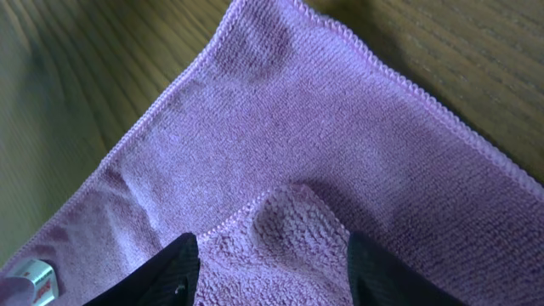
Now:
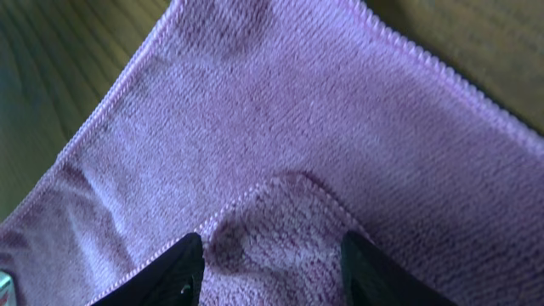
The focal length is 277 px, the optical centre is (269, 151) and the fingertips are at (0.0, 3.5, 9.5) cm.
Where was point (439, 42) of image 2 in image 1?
[426, 72]
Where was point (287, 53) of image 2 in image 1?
[302, 79]
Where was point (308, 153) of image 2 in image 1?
[318, 162]
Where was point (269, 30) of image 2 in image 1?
[288, 61]
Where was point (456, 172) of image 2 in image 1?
[438, 178]
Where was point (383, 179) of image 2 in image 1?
[380, 184]
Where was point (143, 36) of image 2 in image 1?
[180, 61]
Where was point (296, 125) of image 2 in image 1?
[309, 139]
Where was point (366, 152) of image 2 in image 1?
[367, 162]
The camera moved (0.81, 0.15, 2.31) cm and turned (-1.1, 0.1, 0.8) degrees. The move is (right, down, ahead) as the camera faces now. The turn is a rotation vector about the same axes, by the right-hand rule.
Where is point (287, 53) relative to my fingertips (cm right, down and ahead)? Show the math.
Match in image 1: (302, 79)
Lens distortion: small
With the camera's turn undone = (302, 79) rotated by (1.1, -0.1, -0.8) degrees = (301, 73)
Parallax in y = 73 - 53 = 20 px
Pixels from centre = 73 - 151 = -78 px
Depth = (focal length * move down - pixels from centre * move ahead) / parallax = (277 * 0.15 - (-78) * 2.31) / 20 = (41.55 - (-180.18)) / 20 = 221.73 / 20 = 11.1 cm
Right of the camera = (x - centre x) * depth / focal length = (287 - 269) * 11.1 / 277 = 0.7 cm
Down from the camera = (y - centre y) * depth / focal length = (53 - 151) * 11.1 / 277 = -3.9 cm
Offset = (right, down, depth) - fingertips = (0.7, -3.9, 11.1) - (0.0, 3.5, 9.5) = (0.7, -7.4, 1.6) cm
If I closed now, would that point be between the fingertips? no
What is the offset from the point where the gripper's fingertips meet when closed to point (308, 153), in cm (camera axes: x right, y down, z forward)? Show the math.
Match in image 1: (318, 162)
Lens distortion: small
With the camera's turn undone = (318, 162) rotated by (1.1, -0.1, -0.8) degrees = (318, 156)
Parallax in x = 318 - 308 = 10 px
Pixels from centre = 318 - 269 = 49 px
Depth = (focal length * move right - pixels from centre * move ahead) / parallax = (277 * 0.81 - 49 * 2.31) / 10 = (224.37 - 113.19) / 10 = 111.18 / 10 = 11.1 cm
Right of the camera = (x - centre x) * depth / focal length = (308 - 269) * 11.1 / 277 = 1.6 cm
Down from the camera = (y - centre y) * depth / focal length = (153 - 151) * 11.1 / 277 = 0.1 cm
Offset = (right, down, depth) - fingertips = (1.6, 0.1, 11.1) - (0.0, 3.5, 9.5) = (1.6, -3.4, 1.6) cm
If I closed now, would that point be between the fingertips? no
